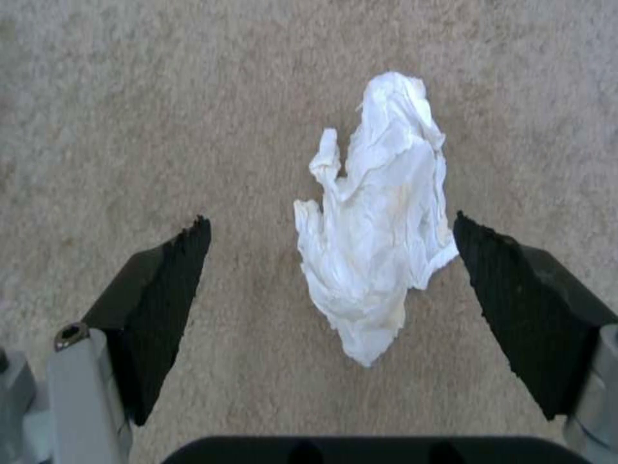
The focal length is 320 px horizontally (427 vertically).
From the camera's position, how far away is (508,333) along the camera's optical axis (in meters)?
0.10

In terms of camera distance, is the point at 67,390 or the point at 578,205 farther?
the point at 578,205

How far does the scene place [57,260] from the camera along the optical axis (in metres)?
0.18

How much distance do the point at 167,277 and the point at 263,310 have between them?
87 mm

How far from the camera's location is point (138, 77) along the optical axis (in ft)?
0.66

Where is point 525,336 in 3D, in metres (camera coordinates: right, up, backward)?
(0.062, -0.023, -0.090)

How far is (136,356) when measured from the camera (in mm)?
77

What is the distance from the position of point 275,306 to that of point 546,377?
0.13m

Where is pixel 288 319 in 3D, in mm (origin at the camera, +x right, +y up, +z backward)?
(-12, -37, -177)

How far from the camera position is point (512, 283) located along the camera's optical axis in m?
0.09

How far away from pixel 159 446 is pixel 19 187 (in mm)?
143

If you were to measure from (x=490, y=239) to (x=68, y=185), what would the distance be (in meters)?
0.22

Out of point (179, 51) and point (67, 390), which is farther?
point (179, 51)

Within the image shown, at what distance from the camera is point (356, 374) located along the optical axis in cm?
17.2

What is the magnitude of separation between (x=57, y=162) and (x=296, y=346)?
16.8 cm

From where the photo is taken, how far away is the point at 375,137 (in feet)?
0.54

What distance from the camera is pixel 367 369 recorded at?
173mm

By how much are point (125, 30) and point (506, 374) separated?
0.28m

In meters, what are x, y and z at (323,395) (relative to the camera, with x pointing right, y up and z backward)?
(0.007, -0.067, -0.170)

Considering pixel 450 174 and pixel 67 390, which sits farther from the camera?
pixel 450 174

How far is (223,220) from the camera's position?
0.610 ft
